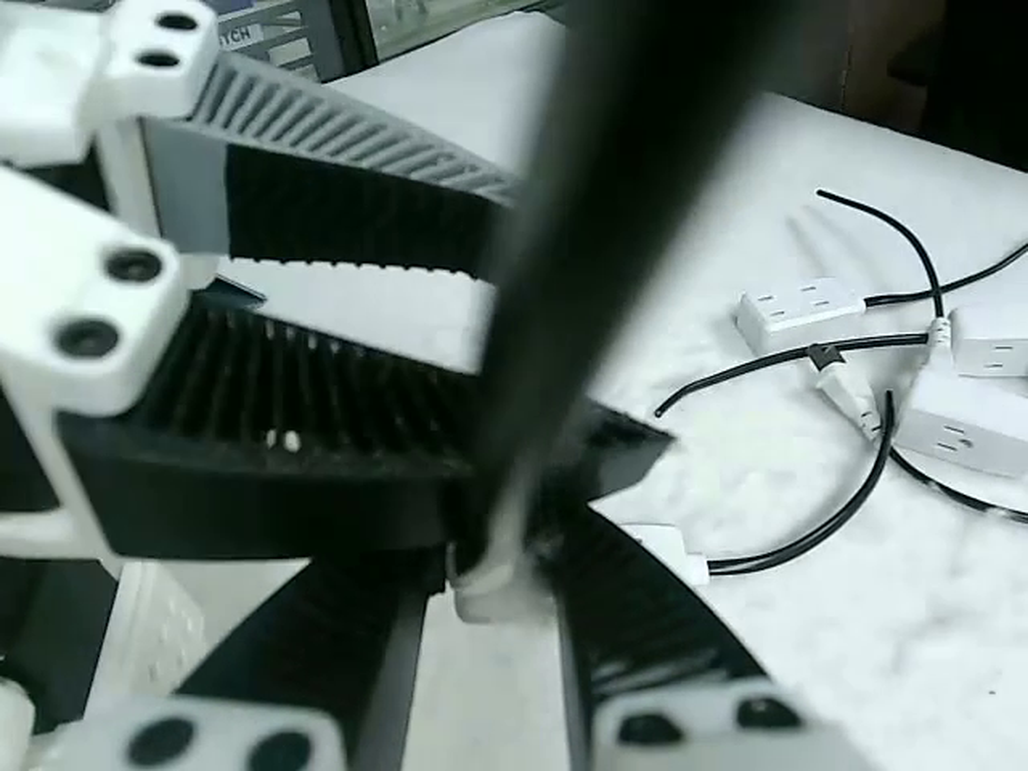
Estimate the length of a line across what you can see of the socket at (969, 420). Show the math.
Real size: about 3.3 cm
Edges: (957, 462), (981, 382)
Size in pixels = sqrt((981 - 957)^2 + (462 - 382)^2) = 84 px
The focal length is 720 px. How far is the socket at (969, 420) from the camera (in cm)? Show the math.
Depth = focal length * real size / size in pixels = 720 * 3.3 / 84 = 28.3 cm
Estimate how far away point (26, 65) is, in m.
0.09
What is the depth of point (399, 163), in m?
0.10
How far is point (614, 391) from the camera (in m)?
0.34
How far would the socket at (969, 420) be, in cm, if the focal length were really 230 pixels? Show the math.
Depth = focal length * real size / size in pixels = 230 * 3.3 / 84 = 9.0 cm
